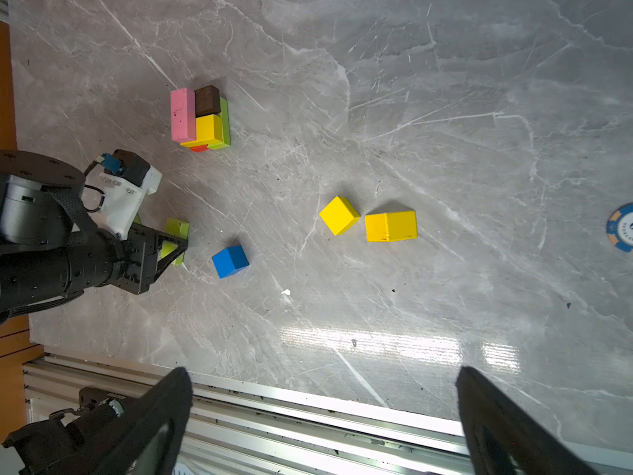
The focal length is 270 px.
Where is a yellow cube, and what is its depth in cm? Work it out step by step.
Pixel: (340, 215)
Endpoints: (329, 203), (349, 227)
Apparent size = √((349 − 329)² + (227 − 203)²) = 31 px
True size ≈ 3.3 cm
Distance = focal length × true size / apparent size = 270 × 3.3 / 31 = 28.7 cm
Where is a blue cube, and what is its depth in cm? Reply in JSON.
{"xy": [231, 261], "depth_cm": 34.7}
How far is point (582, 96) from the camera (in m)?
0.240
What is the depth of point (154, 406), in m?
0.076
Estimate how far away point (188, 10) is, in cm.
39.9
